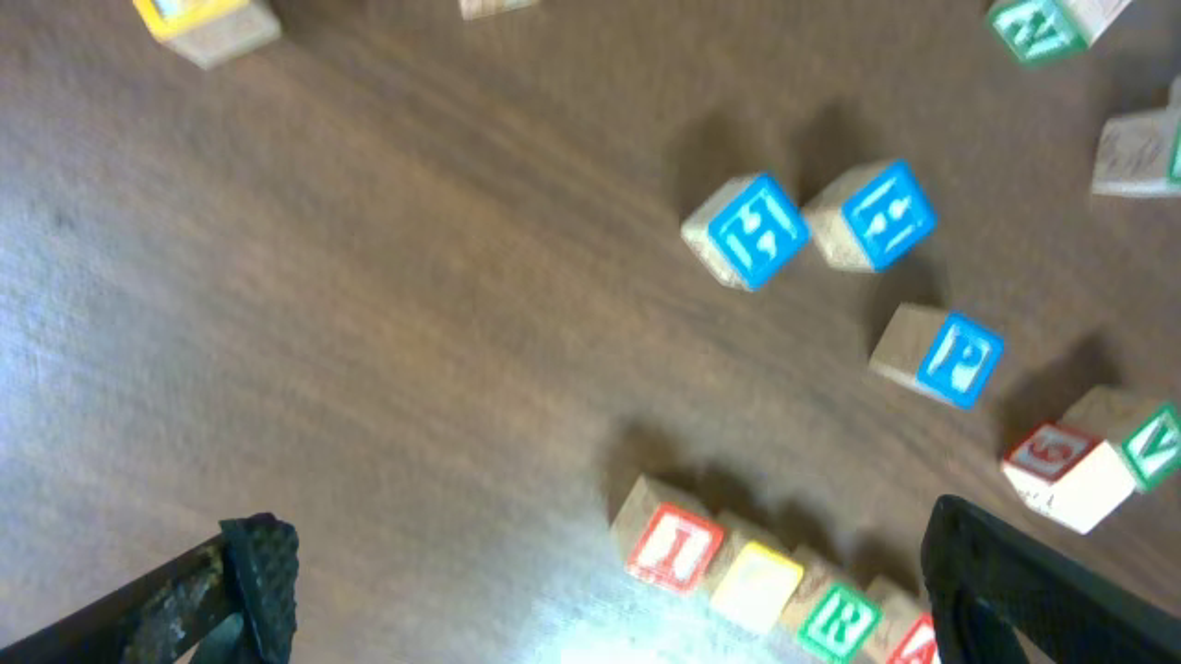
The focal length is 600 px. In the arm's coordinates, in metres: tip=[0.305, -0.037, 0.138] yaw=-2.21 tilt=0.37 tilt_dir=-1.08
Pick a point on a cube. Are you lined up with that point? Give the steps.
Cube: at (871, 214)
Where the gripper would land: (527, 370)
Error right in the picture: about 0.126 m
Error up in the picture: about 0.062 m
Picture right, in the arm's axes = (cos(yaw), sin(yaw)) = (cos(-2.21), sin(-2.21)) = (-0.597, -0.803)
Picture up, in the arm's axes = (-sin(yaw), cos(yaw)) = (0.803, -0.597)
Move = error right * picture right + error up * picture up = 0.126 * (-0.597, -0.803) + 0.062 * (0.803, -0.597) = (-0.025, -0.138) m
New position = tip + move = (0.305, -0.037) + (-0.025, -0.138) = (0.280, -0.175) m
Distance to move = sqrt((-0.025)^2 + (-0.138)^2) = 0.140 m
Lined up (within 0.02 m)? 0.140 >= 0.02, so no
